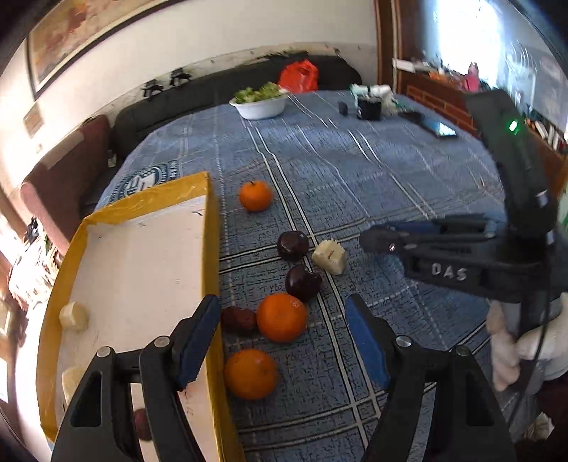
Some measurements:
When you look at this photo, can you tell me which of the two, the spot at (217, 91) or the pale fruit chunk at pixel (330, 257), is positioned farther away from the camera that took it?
the spot at (217, 91)
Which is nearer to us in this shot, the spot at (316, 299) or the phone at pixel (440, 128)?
the spot at (316, 299)
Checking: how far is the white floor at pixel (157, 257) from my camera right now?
~21.8 centimetres
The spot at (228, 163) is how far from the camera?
~32.2 centimetres
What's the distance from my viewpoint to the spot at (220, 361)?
~12.7 centimetres
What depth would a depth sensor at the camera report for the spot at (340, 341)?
~14.6 centimetres
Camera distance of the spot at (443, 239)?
~10.3 centimetres
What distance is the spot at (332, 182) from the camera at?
~26.9 centimetres
